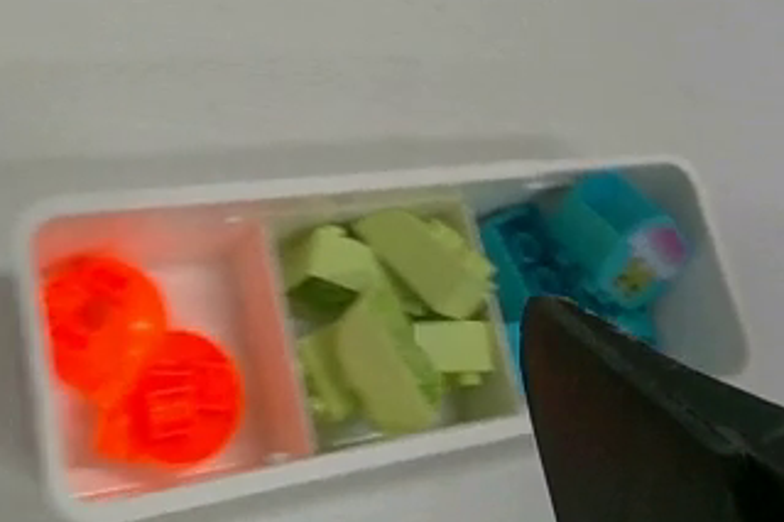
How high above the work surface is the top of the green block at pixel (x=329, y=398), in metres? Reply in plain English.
Measured up from the work surface, the highest point of the green block at pixel (x=329, y=398) is at 0.037 m.
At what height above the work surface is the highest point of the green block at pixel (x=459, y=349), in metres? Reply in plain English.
The top of the green block at pixel (x=459, y=349) is 0.038 m above the work surface.
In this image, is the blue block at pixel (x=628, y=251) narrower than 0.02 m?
No
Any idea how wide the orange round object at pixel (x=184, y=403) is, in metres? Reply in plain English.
To grasp the orange round object at pixel (x=184, y=403), the gripper must open about 0.038 m.
